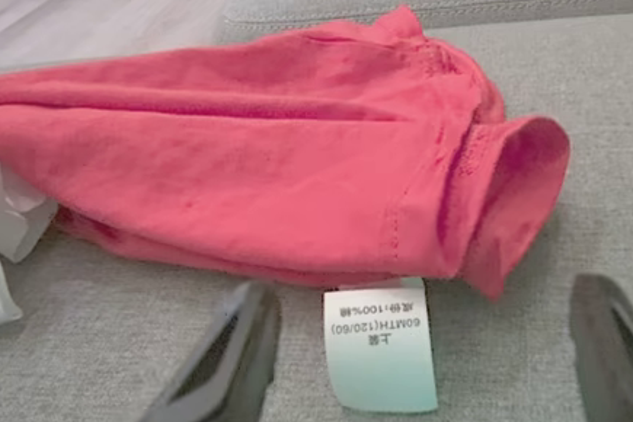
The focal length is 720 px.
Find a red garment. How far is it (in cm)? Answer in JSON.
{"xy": [306, 156], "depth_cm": 22.6}
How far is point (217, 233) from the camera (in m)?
0.205
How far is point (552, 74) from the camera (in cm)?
31.0
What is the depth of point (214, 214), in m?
0.214
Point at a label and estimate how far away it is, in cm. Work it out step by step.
Position in the image: (377, 335)
Endpoints: (372, 286), (385, 412)
Size in pixels = √((385 − 372)² + (412 − 286)²) = 127 px
True size ≈ 3.1 cm
Distance from the camera = focal length × true size / size in pixels = 720 × 3.1 / 127 = 17.6 cm
